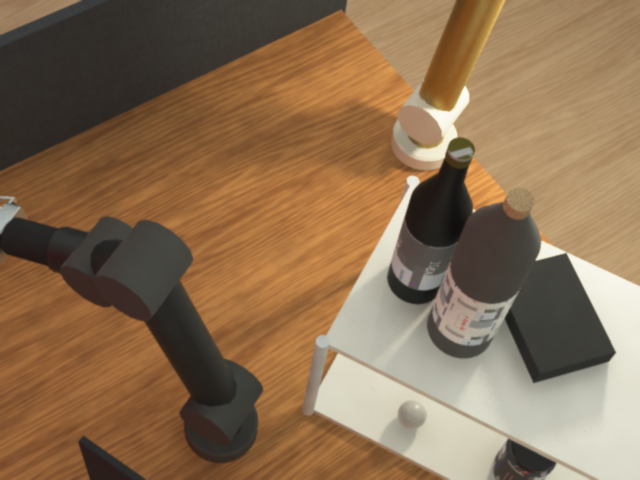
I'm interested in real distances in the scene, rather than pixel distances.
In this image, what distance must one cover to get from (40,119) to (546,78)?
1.479 m

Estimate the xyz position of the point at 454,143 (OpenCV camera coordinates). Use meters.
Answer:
(0.147, -0.106, 1.151)

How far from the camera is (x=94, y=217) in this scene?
1.686m

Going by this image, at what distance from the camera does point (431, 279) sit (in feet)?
4.360

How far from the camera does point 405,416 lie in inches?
59.45

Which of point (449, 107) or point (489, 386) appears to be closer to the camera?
point (489, 386)

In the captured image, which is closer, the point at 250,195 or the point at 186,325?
the point at 186,325

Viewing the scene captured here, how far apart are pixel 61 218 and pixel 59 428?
35.3 cm

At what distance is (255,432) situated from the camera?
149.4 centimetres

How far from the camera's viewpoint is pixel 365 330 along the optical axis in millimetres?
1361

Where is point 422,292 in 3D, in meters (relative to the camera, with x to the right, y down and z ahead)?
(0.132, 0.068, 1.358)

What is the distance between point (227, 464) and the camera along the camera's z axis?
4.920ft

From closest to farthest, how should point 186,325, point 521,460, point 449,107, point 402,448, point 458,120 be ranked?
1. point 186,325
2. point 521,460
3. point 402,448
4. point 449,107
5. point 458,120

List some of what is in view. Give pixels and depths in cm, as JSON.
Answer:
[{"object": "ball", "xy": [412, 414], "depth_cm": 150.7}]

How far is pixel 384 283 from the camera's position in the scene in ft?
4.590

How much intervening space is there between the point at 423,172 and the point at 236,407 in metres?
0.588

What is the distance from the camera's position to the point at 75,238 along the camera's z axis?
1354 mm

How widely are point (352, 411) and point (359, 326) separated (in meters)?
0.229
